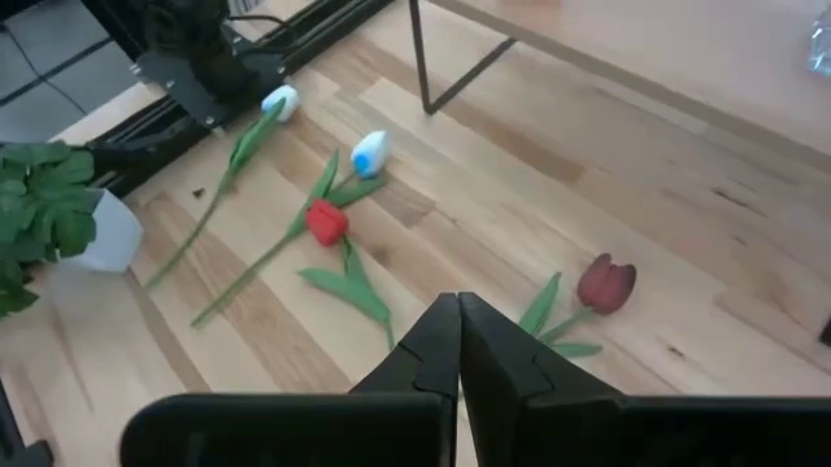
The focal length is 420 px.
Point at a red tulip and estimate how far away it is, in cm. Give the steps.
Pixel: (607, 280)
Opposite edges: (593, 311), (616, 264)
Size in pixels = sqrt((616 - 593)^2 + (311 - 264)^2) = 52 px
Real size: about 4.0 cm
Depth = focal length * real size / size in pixels = 420 * 4.0 / 52 = 32.3 cm
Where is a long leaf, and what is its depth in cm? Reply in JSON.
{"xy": [538, 311], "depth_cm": 34.4}
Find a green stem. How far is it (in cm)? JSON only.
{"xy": [558, 331], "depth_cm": 34.2}
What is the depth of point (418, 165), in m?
0.447
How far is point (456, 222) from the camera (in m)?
0.406
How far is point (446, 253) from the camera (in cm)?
39.1
